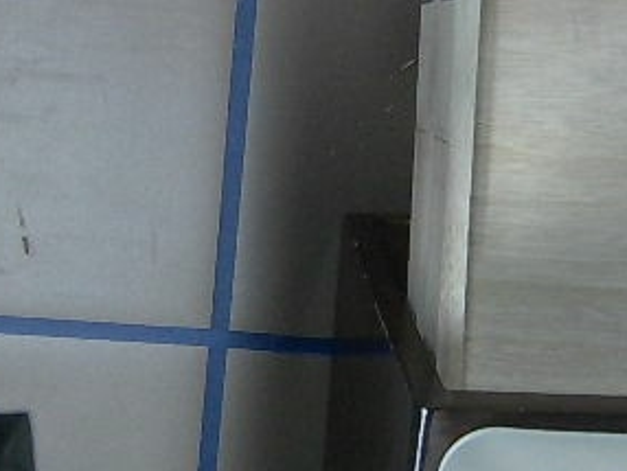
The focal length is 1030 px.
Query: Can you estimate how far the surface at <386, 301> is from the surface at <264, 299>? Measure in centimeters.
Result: It's about 12.9 centimeters.
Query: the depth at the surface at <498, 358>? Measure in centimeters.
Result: Close to 40.9 centimeters.
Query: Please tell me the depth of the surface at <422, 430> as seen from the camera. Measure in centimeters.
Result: The depth is 33.2 centimeters.
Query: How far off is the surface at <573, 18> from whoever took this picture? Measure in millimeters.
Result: It's roughly 387 millimeters from the lens.
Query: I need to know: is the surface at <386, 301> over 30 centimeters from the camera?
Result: Yep.
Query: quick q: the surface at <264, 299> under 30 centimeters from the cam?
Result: Nope.
